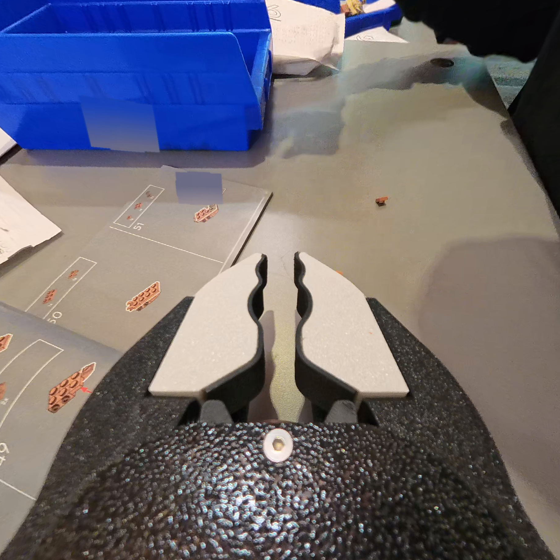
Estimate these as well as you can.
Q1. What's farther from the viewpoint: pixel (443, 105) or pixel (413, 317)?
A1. pixel (443, 105)

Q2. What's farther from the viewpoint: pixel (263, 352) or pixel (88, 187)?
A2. pixel (88, 187)

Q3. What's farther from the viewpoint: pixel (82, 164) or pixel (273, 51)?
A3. pixel (273, 51)

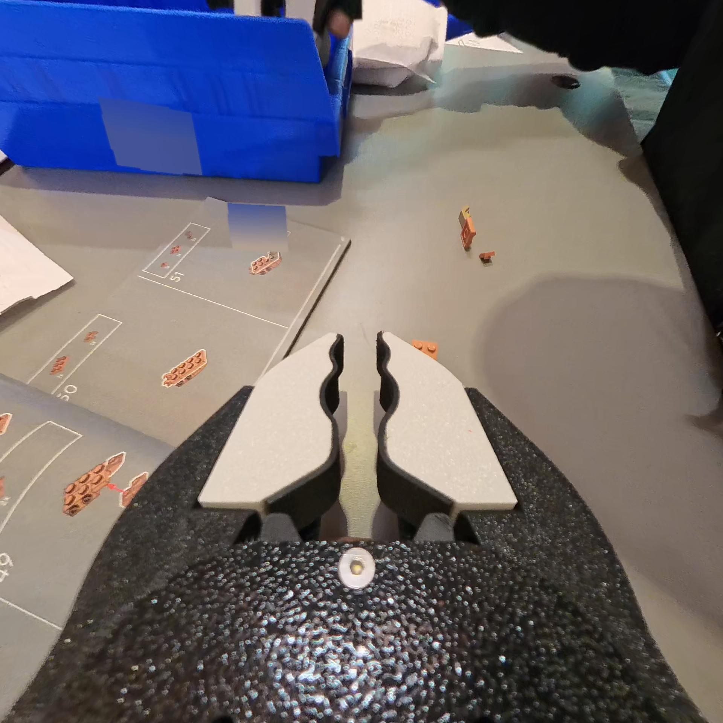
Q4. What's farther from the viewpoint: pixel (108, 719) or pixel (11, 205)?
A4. pixel (11, 205)

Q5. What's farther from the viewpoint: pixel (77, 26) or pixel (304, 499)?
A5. pixel (77, 26)

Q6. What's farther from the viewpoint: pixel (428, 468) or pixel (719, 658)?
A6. pixel (719, 658)

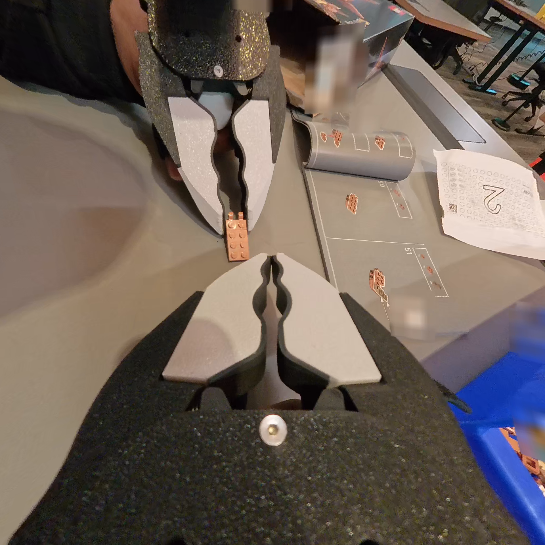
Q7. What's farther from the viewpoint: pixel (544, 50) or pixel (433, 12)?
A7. pixel (544, 50)

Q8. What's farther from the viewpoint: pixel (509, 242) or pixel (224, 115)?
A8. pixel (509, 242)

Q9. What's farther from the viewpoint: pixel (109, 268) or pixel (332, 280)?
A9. pixel (332, 280)

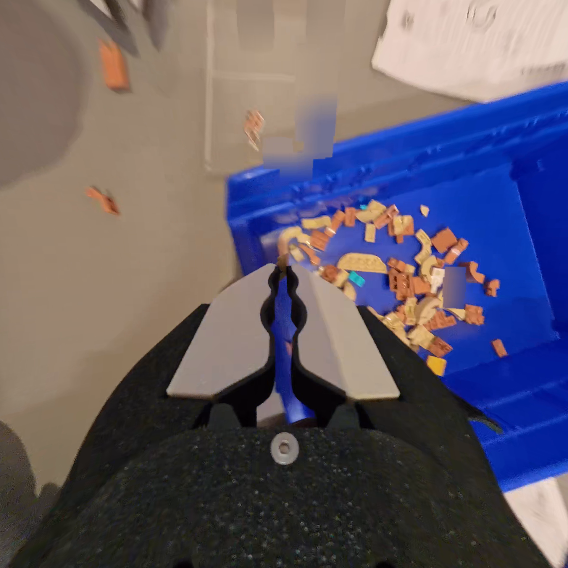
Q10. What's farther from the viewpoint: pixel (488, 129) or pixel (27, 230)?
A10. pixel (27, 230)

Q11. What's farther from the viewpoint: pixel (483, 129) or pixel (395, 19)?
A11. pixel (395, 19)

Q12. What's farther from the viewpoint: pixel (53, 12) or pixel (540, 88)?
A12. pixel (53, 12)

